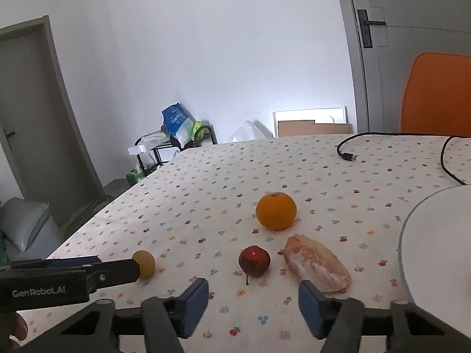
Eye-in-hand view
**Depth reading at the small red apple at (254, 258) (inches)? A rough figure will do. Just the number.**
9

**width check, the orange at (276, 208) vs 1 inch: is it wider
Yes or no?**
yes

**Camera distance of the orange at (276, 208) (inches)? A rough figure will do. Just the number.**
10

